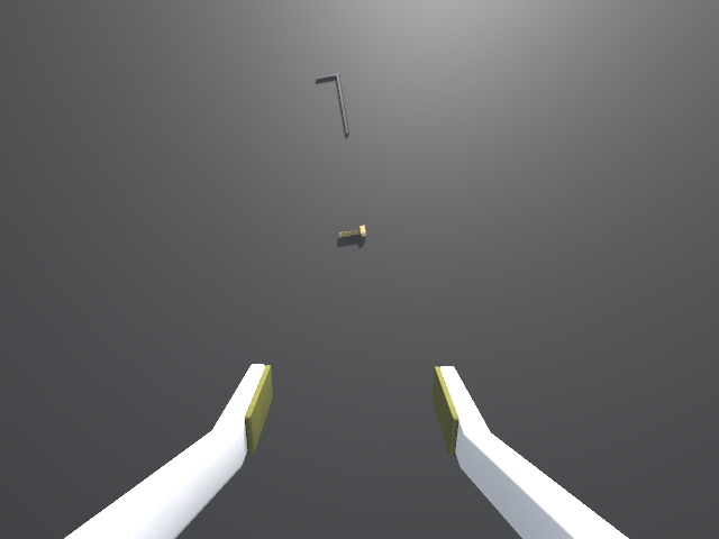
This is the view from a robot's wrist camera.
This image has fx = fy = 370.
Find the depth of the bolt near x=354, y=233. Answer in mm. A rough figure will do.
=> 369 mm
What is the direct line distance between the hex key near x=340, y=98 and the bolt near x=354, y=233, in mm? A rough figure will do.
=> 138 mm
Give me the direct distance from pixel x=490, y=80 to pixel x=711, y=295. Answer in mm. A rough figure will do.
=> 300 mm
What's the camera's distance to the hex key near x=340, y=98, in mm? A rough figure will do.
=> 377 mm
